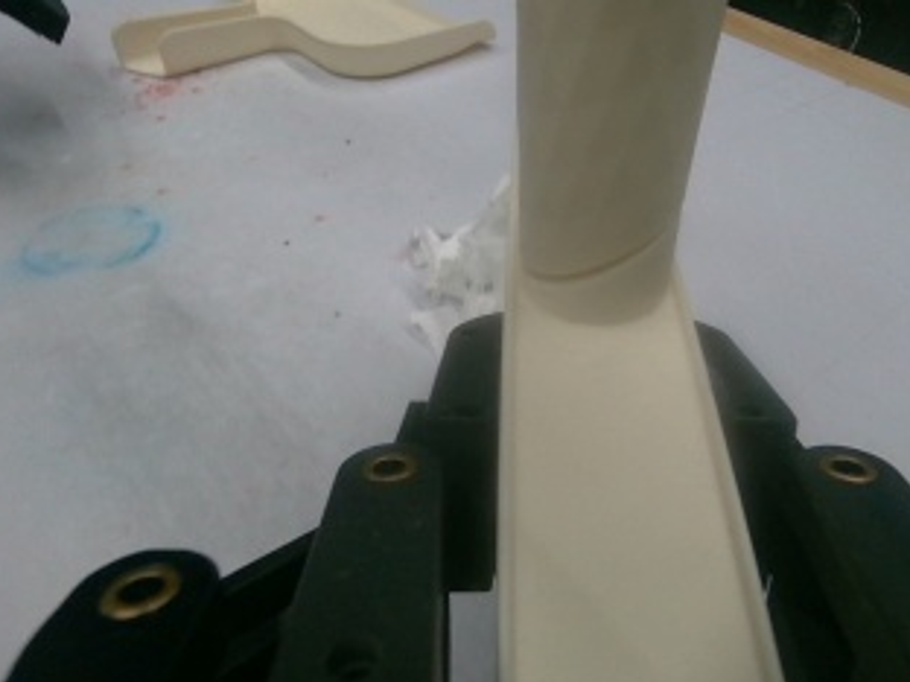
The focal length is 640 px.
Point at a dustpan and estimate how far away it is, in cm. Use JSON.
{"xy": [170, 45], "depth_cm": 33.3}
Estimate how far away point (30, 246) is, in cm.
24.1
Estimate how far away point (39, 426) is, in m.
0.18
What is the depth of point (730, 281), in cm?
24.4
